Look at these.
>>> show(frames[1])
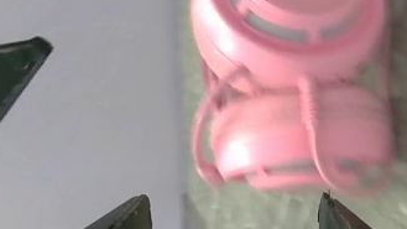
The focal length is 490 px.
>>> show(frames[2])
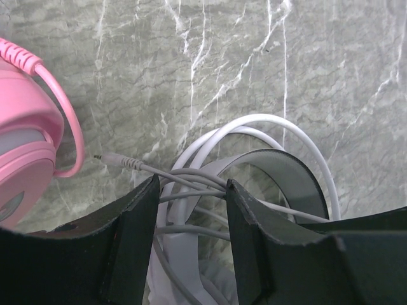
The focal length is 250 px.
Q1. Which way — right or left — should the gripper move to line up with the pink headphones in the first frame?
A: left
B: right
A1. B

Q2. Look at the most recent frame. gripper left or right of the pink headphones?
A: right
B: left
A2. A

